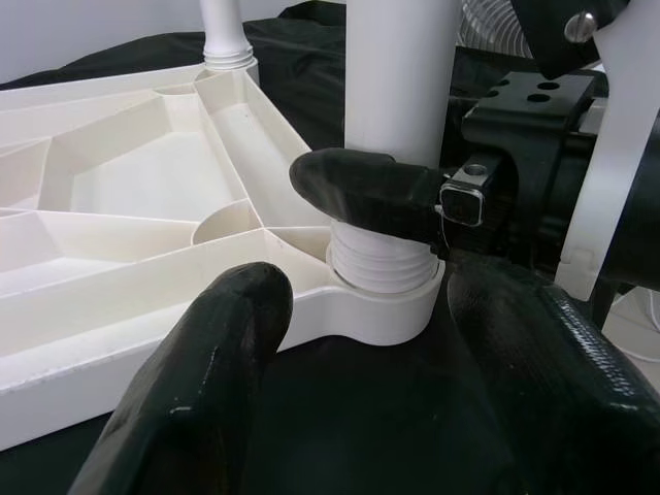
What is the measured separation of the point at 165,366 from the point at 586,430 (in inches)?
2.10

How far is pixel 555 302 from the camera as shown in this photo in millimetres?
63

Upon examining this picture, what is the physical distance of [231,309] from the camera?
64 mm

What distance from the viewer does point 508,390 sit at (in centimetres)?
6.9

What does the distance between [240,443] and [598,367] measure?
0.159 ft

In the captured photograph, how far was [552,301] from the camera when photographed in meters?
0.064

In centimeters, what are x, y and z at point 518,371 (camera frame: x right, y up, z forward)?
(2.9, -2.0, 6.6)

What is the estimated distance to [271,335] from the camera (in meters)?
0.082

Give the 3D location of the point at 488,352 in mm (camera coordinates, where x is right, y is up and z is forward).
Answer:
(28, -19, 75)

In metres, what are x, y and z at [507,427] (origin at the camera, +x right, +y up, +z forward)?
(0.028, -0.030, 0.068)

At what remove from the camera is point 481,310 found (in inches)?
3.07

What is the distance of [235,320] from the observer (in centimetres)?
6.3

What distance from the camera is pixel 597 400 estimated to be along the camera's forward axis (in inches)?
1.97

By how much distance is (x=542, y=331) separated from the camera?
6.0 centimetres

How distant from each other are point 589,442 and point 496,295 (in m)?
0.028

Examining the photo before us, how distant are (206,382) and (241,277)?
29 mm

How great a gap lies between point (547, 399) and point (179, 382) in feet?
0.162
